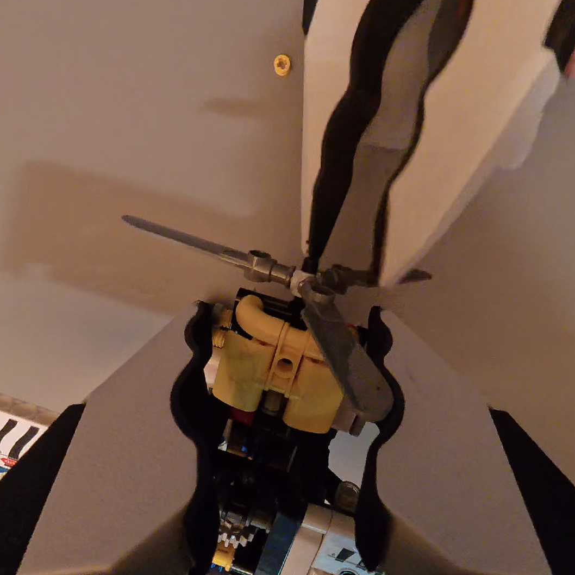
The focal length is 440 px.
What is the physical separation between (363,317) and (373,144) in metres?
0.081

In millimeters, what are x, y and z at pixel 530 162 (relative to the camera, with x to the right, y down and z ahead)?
(114, -55, 216)

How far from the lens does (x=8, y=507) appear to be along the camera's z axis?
6.7 cm

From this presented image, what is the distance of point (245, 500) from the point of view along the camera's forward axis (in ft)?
0.431

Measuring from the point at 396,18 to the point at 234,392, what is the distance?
12.0 centimetres

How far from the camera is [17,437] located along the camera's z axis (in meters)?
0.132

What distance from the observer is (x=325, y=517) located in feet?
0.415

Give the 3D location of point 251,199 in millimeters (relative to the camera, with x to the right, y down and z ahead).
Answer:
(-17, -40, 225)

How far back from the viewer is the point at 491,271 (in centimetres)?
21.7

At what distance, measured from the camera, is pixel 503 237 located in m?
0.217

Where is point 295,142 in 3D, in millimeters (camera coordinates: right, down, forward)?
(4, -66, 224)

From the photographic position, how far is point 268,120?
0.225 m

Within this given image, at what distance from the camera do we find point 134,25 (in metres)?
0.229

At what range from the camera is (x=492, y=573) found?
0.056 metres

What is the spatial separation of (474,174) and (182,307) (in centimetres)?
15.5
